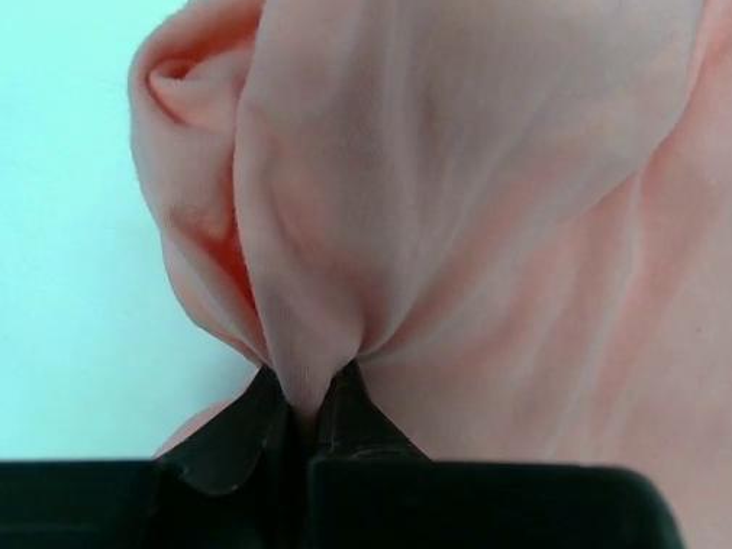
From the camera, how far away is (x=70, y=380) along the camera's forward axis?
0.823ft

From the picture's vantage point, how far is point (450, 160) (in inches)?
5.39

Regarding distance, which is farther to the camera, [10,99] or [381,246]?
[10,99]

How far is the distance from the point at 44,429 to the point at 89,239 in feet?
0.341

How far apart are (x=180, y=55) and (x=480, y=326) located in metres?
0.101

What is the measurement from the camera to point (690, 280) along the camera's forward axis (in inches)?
6.71

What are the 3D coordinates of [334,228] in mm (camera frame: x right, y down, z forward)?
(-7, -10, 126)

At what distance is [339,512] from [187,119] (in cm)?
9.9

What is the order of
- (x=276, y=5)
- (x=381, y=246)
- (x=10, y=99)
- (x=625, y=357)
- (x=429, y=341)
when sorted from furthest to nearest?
(x=10, y=99) → (x=625, y=357) → (x=429, y=341) → (x=381, y=246) → (x=276, y=5)

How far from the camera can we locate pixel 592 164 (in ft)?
0.487

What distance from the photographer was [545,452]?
0.178 meters

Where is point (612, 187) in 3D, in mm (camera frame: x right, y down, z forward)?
(66, -23, 157)

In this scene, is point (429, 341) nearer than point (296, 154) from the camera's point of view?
No

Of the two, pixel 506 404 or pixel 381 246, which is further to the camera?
pixel 506 404

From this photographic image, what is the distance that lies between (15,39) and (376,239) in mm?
176

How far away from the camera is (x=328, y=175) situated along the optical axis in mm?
123

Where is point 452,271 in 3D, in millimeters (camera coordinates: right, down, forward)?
(22, -1, 148)

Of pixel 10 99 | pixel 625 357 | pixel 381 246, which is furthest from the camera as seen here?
pixel 10 99

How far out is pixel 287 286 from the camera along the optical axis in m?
0.116

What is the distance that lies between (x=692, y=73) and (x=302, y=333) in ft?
0.394

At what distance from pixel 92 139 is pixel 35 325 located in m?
0.091

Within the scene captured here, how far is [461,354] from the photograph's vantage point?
0.160 meters

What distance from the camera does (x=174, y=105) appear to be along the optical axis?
11.3cm
